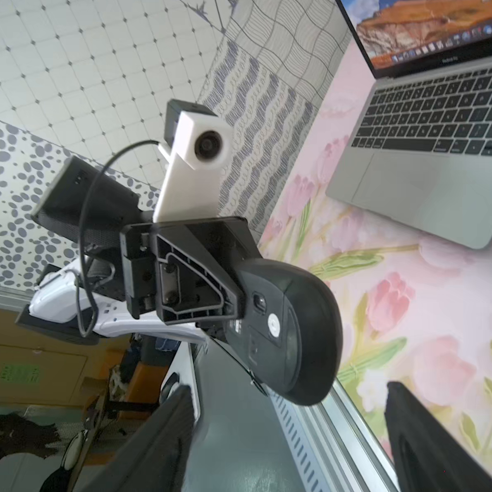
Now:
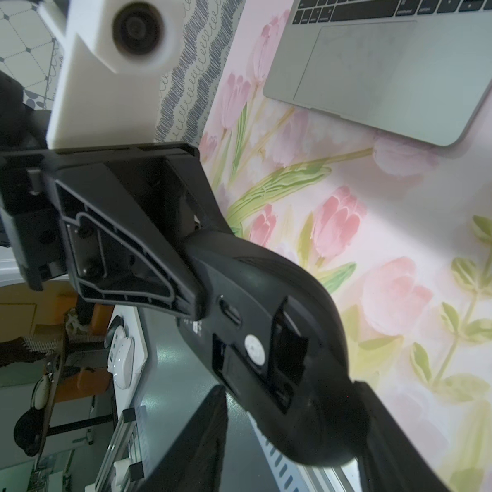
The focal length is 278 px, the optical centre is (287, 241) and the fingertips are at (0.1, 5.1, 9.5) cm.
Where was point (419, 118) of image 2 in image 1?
[455, 225]
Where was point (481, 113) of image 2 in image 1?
out of view
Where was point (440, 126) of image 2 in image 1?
[473, 232]
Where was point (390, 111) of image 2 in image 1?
[432, 218]
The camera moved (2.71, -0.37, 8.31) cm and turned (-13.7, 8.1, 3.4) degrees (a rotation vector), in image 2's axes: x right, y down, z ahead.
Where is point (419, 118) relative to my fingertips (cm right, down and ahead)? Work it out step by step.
In image 1: (455, 225)
Lens distortion: small, but non-square pixels can throw off triangulation
Depth by eye ≈ 23.4 cm
Right of the camera ≈ 11.2 cm
Down from the camera ≈ -9.6 cm
From the fingertips = (right, down, depth) - fingertips = (11.2, -9.6, 23.4) - (0.1, 5.1, 9.5) = (11.1, -14.7, 13.9) cm
Would closing now pinch that exact spot? no
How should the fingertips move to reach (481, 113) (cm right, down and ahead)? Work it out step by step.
In image 1: out of view, so can't triangulate
Depth by eye ≈ 20.7 cm
Right of the camera ≈ 14.5 cm
Down from the camera ≈ -8.9 cm
From the fingertips = (right, down, depth) - fingertips = (14.5, -8.9, 20.7) - (0.1, 5.1, 9.5) = (14.4, -14.0, 11.2) cm
Would closing now pinch that exact spot? no
